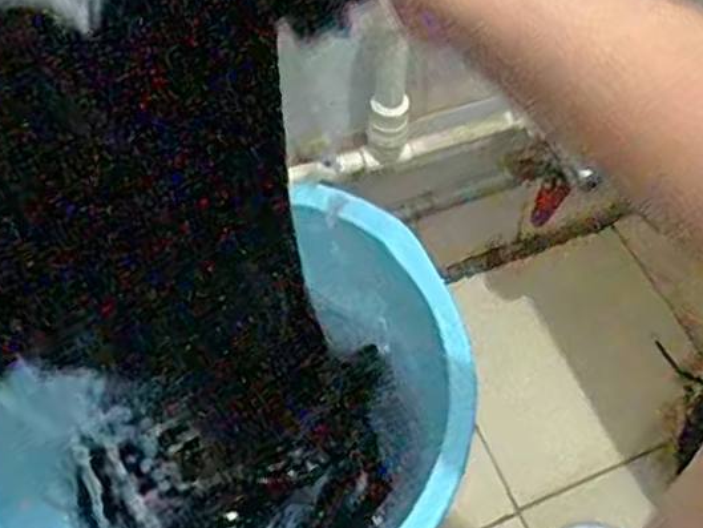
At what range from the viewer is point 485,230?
1.068 metres

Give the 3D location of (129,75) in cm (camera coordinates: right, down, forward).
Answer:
(-9.6, -8.3, 36.7)

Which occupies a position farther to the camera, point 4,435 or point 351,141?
point 351,141

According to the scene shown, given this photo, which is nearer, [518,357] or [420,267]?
[420,267]

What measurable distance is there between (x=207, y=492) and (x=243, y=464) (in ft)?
0.103

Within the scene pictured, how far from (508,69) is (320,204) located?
1.323 feet

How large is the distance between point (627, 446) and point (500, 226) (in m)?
0.311

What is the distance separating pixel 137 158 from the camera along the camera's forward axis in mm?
402

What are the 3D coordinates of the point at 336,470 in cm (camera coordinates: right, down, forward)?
(-0.9, 15.7, 65.1)

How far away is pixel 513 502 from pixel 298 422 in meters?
0.372

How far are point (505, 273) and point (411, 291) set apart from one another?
463mm

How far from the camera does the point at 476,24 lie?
27.7 centimetres

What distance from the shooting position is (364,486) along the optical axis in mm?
649

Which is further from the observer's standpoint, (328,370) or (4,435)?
(328,370)

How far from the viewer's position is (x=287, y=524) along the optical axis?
0.638 meters

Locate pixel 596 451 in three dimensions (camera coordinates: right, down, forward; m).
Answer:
(0.292, 0.222, 0.974)

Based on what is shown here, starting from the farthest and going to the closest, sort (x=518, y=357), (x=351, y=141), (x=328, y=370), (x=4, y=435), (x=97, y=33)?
1. (x=518, y=357)
2. (x=351, y=141)
3. (x=328, y=370)
4. (x=4, y=435)
5. (x=97, y=33)

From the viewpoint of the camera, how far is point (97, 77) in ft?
1.182

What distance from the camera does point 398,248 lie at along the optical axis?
2.131 ft

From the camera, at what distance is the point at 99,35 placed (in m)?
0.345

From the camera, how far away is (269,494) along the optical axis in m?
0.641

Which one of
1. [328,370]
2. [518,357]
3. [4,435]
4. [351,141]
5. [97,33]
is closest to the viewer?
[97,33]

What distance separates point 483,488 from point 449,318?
1.246ft
